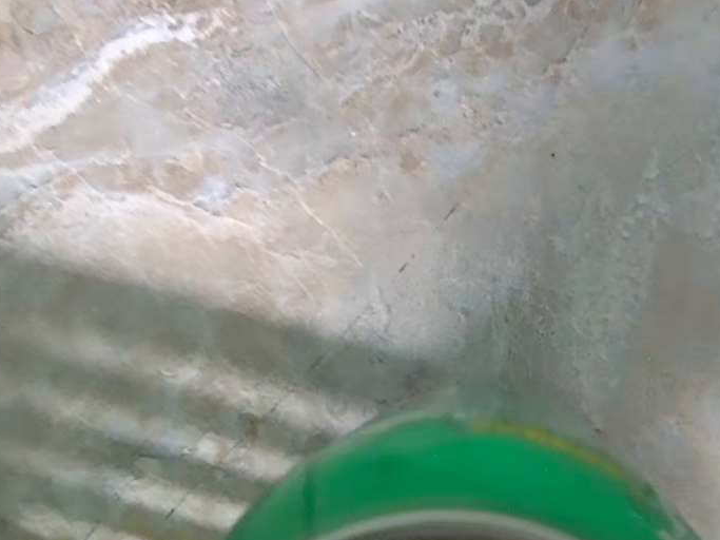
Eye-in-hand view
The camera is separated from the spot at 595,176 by 17.1 cm.
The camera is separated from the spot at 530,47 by 17.9 cm.
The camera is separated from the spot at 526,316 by 16.9 cm.
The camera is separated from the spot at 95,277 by 18.7 cm.
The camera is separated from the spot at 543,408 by 16.4 cm.
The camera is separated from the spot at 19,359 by 18.7 cm.
